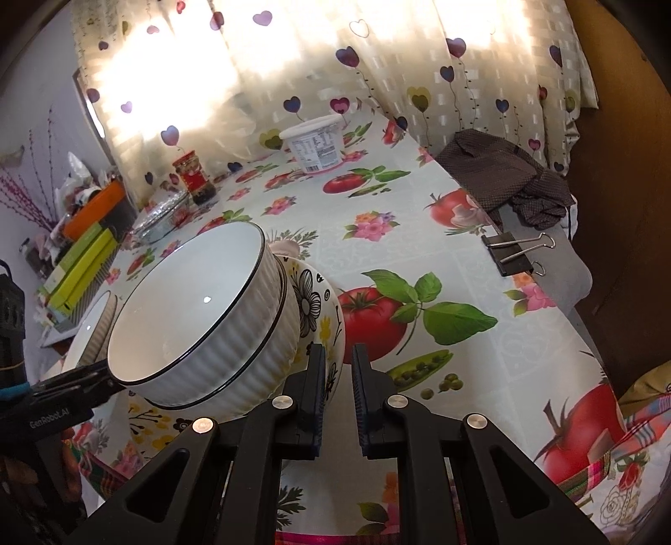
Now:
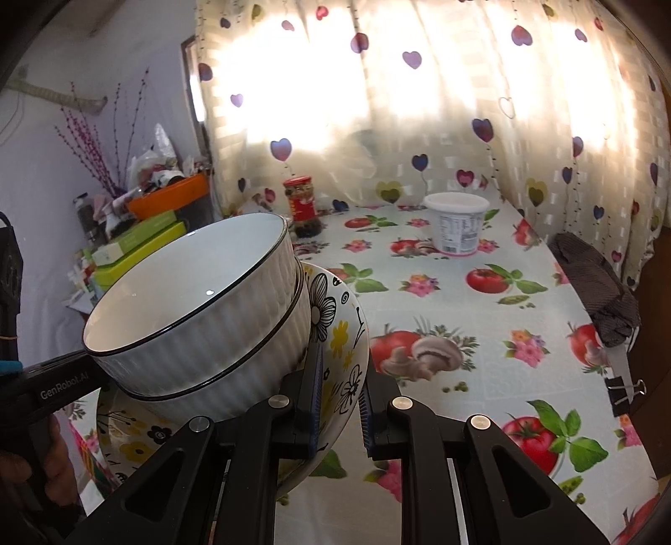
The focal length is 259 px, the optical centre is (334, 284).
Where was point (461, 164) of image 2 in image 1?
[334, 94]
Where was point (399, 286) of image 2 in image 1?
[262, 213]
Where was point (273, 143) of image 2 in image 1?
[162, 133]
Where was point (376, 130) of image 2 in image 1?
[246, 90]
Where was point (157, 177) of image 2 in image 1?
[78, 198]
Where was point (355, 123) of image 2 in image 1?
[227, 91]
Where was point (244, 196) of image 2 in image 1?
[154, 187]
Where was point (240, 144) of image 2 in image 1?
[138, 143]
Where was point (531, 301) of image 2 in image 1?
[387, 186]
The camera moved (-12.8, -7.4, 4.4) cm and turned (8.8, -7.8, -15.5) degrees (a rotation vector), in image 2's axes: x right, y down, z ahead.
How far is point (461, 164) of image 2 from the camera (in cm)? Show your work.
Same point in image 1: (334, 94)
Lens distortion: too large to triangulate
Estimated depth ≈ 54.8 cm
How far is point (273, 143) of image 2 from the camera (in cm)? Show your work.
Same point in image 1: (162, 133)
Lens distortion: too large to triangulate
Estimated depth ≈ 60.3 cm
